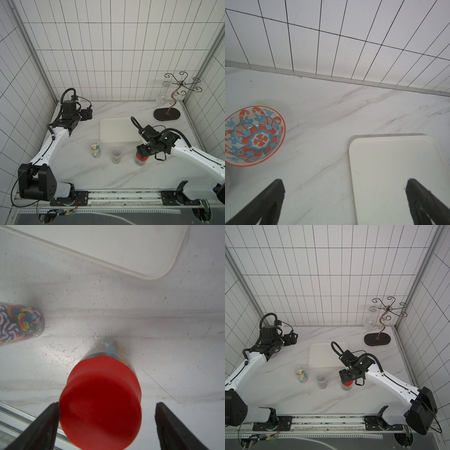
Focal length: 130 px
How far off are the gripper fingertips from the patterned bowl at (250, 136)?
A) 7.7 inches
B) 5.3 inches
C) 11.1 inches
C) 11.1 inches
